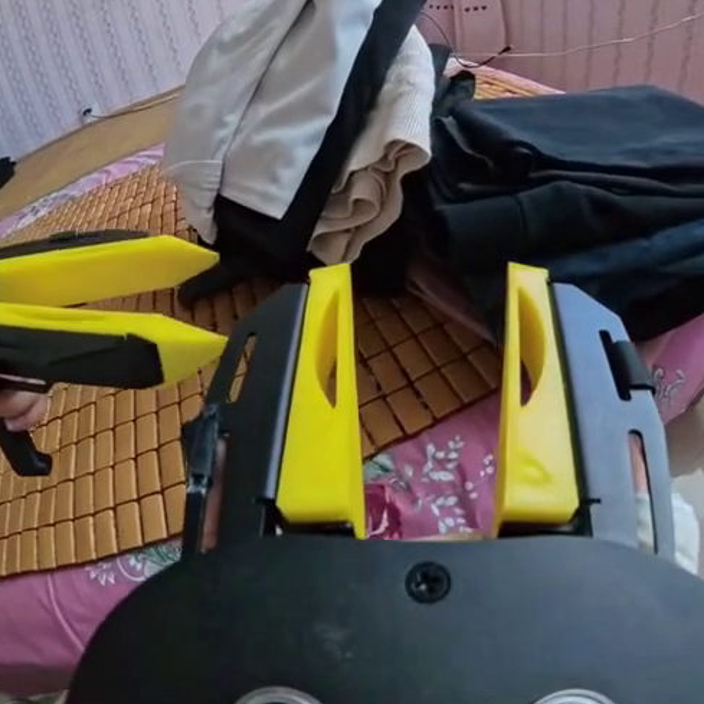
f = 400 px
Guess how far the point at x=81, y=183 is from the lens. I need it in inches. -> 46.7 inches.
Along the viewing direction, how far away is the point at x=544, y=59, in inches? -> 63.4 inches.
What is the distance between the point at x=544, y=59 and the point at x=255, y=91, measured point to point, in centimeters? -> 204.7 centimeters.
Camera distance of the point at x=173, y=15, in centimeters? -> 165.9 centimeters.
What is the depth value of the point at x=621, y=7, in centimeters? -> 102.1 centimeters.
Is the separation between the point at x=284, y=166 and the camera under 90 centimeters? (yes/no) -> Yes.
